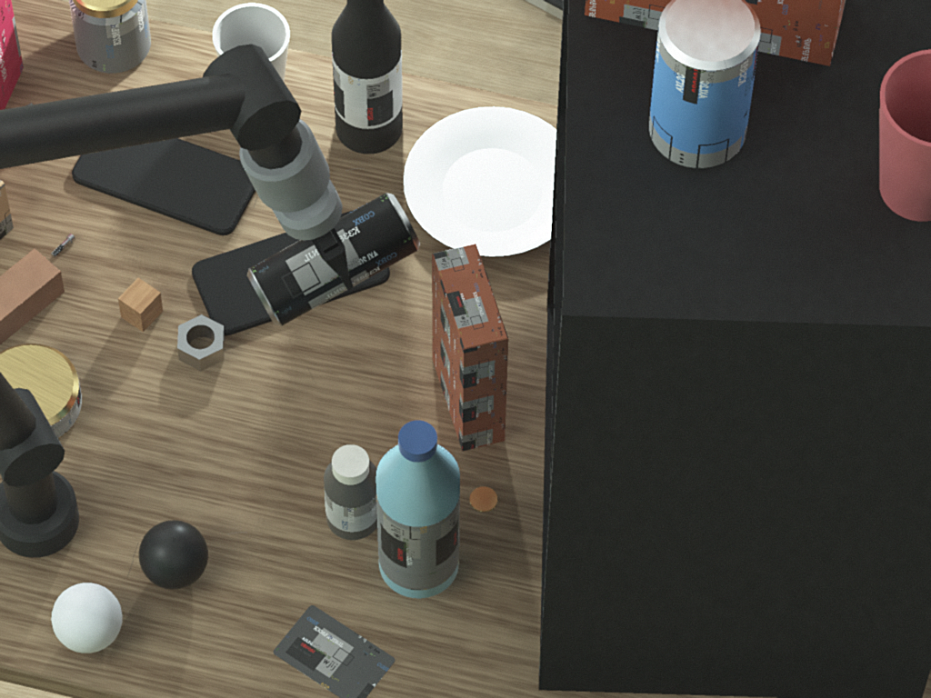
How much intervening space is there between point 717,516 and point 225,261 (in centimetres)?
63.8

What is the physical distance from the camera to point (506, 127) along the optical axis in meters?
2.955

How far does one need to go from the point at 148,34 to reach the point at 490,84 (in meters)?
1.027

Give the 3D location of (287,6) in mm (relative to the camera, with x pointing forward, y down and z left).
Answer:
(4021, -413, 214)

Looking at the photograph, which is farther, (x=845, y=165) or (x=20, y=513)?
(x=20, y=513)

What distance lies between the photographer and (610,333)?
220.4cm

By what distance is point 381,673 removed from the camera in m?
2.697

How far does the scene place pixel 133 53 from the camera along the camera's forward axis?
117.14 inches

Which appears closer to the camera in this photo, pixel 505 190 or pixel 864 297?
pixel 864 297

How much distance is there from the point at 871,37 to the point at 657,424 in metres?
0.306

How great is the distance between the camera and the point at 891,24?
7.577 ft

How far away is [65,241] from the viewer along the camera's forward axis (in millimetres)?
2898

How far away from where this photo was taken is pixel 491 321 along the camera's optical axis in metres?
2.669

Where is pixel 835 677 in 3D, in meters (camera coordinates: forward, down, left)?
(2.653, 0.262, -0.294)

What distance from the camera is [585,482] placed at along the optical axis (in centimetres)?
238.4

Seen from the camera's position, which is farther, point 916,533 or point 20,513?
point 20,513

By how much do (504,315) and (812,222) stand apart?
677 millimetres
